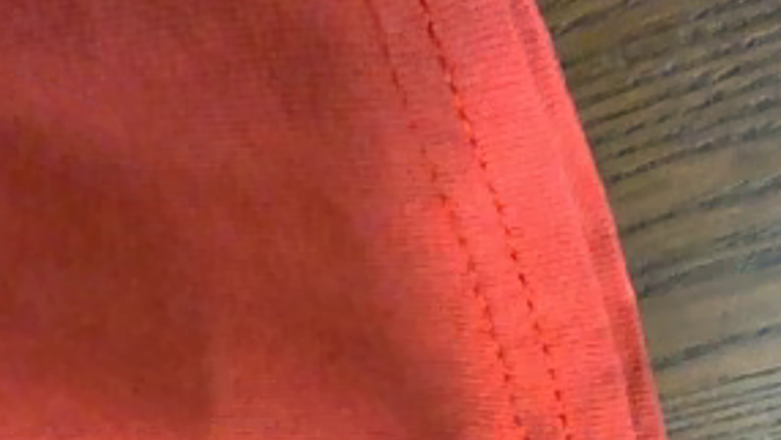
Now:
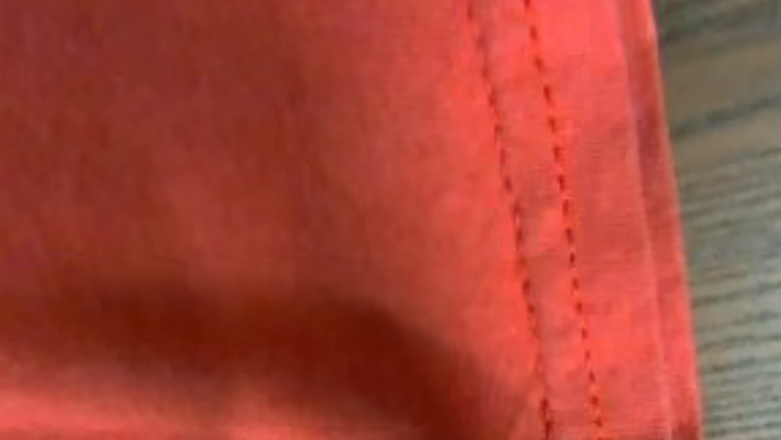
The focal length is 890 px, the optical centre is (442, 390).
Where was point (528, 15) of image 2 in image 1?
[525, 291]
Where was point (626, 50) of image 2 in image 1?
[610, 313]
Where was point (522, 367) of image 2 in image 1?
out of view
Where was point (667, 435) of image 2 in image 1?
out of view
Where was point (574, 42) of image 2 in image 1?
[566, 300]
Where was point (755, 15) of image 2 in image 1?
[716, 272]
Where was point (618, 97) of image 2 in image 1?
[607, 341]
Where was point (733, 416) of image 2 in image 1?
out of view
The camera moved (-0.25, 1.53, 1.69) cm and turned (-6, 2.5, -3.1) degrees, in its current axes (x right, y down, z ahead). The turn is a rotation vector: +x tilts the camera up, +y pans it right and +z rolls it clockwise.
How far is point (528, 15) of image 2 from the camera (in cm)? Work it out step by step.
Same point in image 1: (525, 291)
Lens distortion: small
Without the rotation = (525, 291) rotated by (6, -2.5, 3.1) degrees = (495, 199)
Parallax in y = 199 - 15 = 184 px
Pixels from centre = 199 - 390 = -191 px
Depth = (focal length * move down - pixels from centre * move ahead) / parallax = (890 * 1.53 - (-191) * 1.69) / 184 = (1361.7 - (-322.79)) / 184 = 1684.49 / 184 = 9.2 cm
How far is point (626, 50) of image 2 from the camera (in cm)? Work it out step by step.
Same point in image 1: (610, 313)
Lens distortion: small
Without the rotation = (610, 313) rotated by (6, -2.5, 3.1) degrees = (579, 227)
Parallax in y = 227 - 50 = 177 px
Pixels from centre = 227 - 390 = -163 px
Depth = (focal length * move down - pixels from centre * move ahead) / parallax = (890 * 1.53 - (-163) * 1.69) / 177 = (1361.7 - (-275.47)) / 177 = 1637.17 / 177 = 9.2 cm
